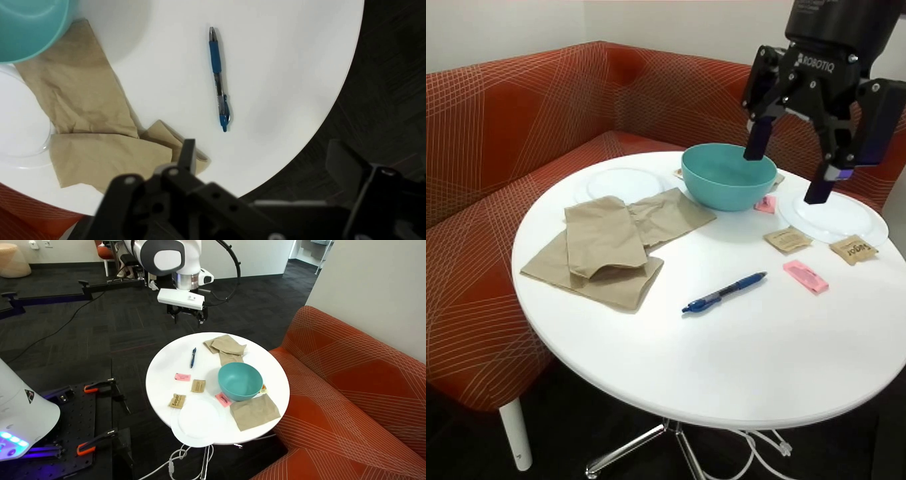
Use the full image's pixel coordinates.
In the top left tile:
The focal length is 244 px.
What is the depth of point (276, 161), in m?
0.395
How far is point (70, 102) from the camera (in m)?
0.327
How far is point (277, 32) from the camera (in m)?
0.300
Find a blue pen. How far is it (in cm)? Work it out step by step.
Position in the image: (218, 79)
Opposite edges: (211, 27), (227, 130)
Span in the image = √((227 - 211)² + (130 - 27)²) = 104 px
True span ≈ 14.4 cm
Distance = focal length × true span / span in the image = 244 × 14.4 / 104 = 33.8 cm
